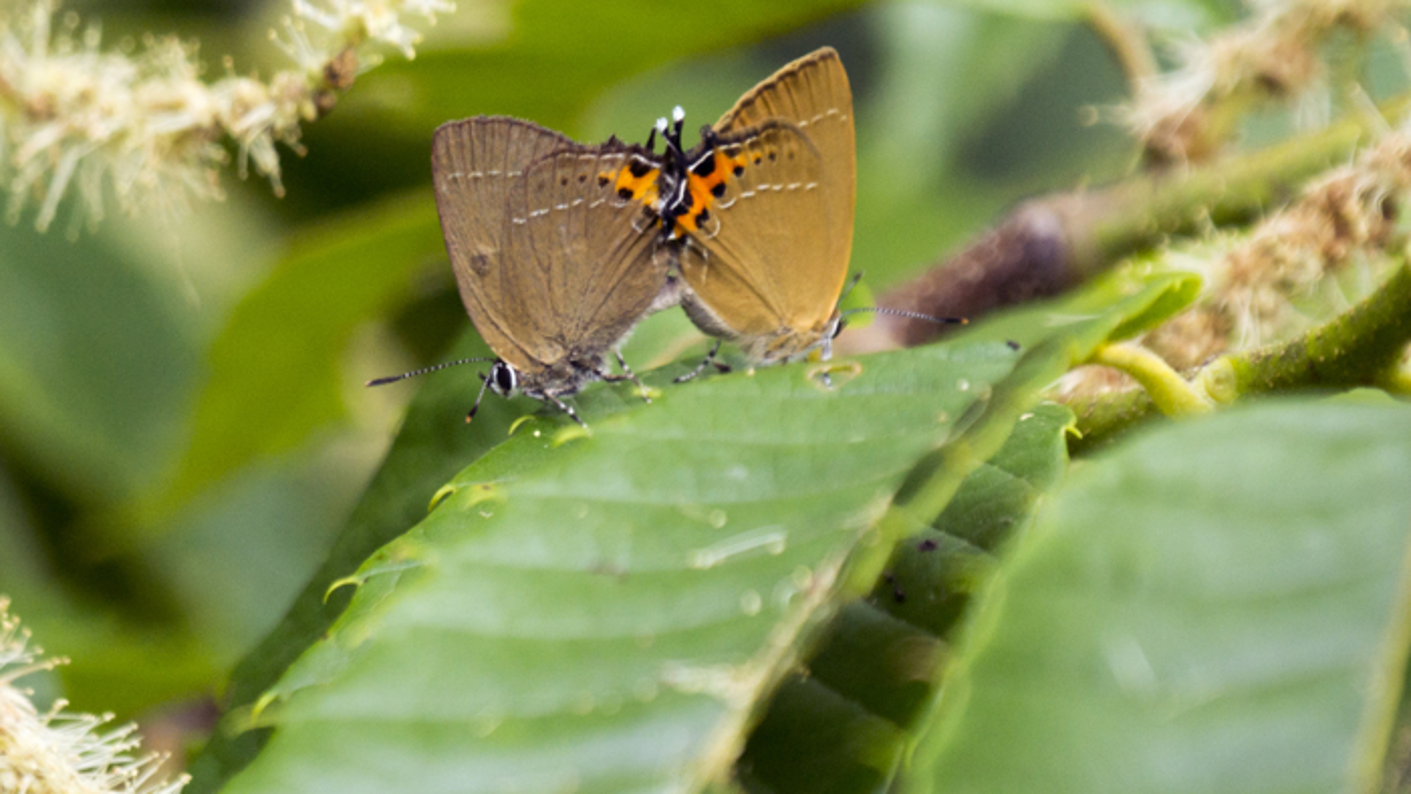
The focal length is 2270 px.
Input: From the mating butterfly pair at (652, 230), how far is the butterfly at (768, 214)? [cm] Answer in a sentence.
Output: The vector from the mating butterfly pair at (652, 230) to the butterfly at (768, 214) has a length of 0.8 centimetres.
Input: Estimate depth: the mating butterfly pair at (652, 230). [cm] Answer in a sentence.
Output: Looking through the camera, the mating butterfly pair at (652, 230) is about 15.8 centimetres away.
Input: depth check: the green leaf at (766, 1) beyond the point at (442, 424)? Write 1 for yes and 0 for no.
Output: 1
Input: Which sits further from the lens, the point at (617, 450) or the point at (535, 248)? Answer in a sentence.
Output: Between the point at (535, 248) and the point at (617, 450), the one lying at greater depth is the point at (535, 248).
